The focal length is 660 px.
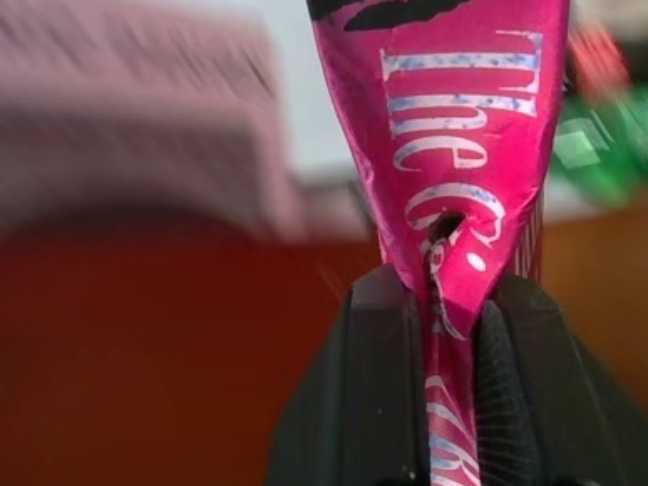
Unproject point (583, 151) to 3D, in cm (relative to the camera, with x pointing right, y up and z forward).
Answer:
(17.0, 6.0, 41.9)

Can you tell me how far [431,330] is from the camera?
0.087m

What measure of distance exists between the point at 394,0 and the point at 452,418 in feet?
0.184

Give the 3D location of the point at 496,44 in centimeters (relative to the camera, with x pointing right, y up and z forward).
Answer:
(2.2, 2.5, 8.2)

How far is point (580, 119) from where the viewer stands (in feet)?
1.376

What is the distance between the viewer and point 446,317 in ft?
0.282

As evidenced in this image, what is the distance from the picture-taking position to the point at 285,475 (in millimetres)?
64

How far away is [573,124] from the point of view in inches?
16.55

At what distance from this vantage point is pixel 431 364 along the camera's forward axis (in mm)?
88

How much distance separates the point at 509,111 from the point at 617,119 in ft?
1.201

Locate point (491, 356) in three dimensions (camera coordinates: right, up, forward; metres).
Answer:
(0.020, -0.014, 0.078)

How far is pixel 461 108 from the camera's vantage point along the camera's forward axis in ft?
0.280

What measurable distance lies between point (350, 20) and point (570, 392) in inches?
2.09

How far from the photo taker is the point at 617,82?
425 mm

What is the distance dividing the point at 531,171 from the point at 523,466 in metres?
0.038

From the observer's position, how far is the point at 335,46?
0.087 meters

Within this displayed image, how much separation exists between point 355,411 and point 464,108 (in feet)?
0.139

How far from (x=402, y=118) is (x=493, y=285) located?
25 millimetres
